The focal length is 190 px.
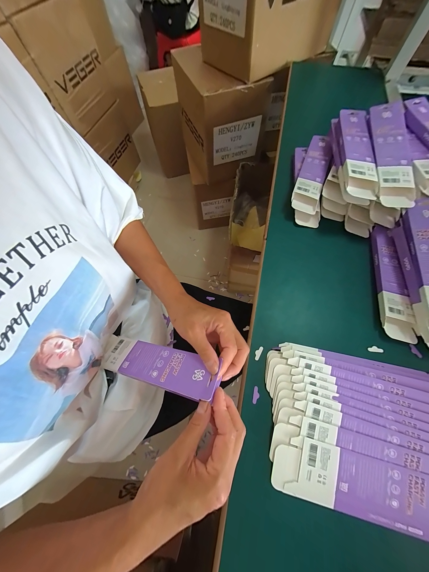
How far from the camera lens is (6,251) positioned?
0.144m

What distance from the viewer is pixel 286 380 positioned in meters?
0.271

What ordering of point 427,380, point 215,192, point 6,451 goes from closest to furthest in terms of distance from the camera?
point 6,451, point 427,380, point 215,192

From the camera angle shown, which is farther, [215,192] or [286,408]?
[215,192]

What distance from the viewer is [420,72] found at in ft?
2.111

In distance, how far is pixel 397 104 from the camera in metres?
0.360

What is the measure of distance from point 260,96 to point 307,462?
3.490 ft

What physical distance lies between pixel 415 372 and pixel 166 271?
397mm

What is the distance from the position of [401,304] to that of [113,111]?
165.2 cm

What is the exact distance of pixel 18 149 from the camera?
0.528 ft

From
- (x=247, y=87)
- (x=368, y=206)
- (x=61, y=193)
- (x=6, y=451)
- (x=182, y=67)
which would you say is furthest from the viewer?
(x=182, y=67)

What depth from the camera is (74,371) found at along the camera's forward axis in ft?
0.703

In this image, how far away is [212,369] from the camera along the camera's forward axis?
23.0 cm

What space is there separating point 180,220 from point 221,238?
1.125ft

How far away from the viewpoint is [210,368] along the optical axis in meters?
0.231

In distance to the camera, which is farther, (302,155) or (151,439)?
(151,439)

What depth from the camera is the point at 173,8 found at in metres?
1.350

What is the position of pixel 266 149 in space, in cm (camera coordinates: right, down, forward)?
(29.7, -78.4, 110.0)

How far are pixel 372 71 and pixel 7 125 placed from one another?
107.7cm

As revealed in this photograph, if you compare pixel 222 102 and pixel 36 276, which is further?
pixel 222 102

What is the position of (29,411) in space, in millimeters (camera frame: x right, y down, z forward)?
(-161, 109, 167)

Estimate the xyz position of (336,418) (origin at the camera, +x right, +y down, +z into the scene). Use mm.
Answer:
(156, 170, 247)

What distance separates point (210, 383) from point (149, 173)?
1.725 m
